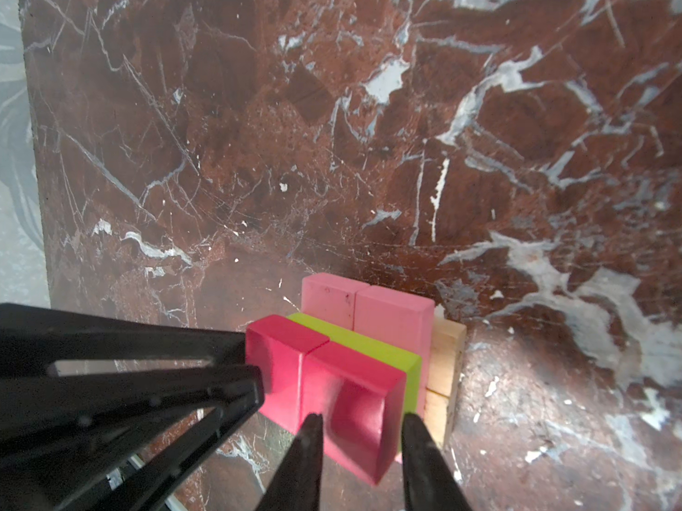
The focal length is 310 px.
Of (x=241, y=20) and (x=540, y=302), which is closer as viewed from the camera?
(x=540, y=302)

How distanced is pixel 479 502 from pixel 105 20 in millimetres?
429

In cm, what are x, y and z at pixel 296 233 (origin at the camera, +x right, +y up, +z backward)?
(-2.5, 1.2, -18.1)

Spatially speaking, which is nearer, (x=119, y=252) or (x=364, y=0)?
(x=364, y=0)

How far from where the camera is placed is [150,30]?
24.7 centimetres

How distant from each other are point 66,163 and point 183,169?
25.1 centimetres

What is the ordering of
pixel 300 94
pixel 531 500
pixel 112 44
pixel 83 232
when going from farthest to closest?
pixel 83 232 > pixel 112 44 > pixel 300 94 > pixel 531 500

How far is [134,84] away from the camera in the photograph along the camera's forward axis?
270 mm

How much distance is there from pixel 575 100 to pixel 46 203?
0.591m

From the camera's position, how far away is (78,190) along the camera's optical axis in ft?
1.225

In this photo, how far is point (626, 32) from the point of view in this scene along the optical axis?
90 millimetres

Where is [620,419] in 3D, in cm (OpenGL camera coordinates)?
(9.7, -5.3, -10.2)

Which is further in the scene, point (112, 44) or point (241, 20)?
point (112, 44)

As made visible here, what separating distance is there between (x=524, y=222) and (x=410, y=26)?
3.54 inches

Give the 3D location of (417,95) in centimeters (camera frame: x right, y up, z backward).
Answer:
(3.3, 6.4, -13.1)

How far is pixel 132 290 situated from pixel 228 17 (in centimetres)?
25.1

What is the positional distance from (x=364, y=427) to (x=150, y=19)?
0.999ft

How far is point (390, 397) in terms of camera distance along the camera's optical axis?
0.089 metres

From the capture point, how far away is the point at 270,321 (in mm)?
125

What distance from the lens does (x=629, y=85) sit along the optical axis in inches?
3.59

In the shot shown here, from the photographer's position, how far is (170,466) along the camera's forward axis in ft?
0.326

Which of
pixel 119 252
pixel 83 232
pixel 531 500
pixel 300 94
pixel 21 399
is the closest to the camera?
pixel 21 399

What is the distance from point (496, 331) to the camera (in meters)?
0.123
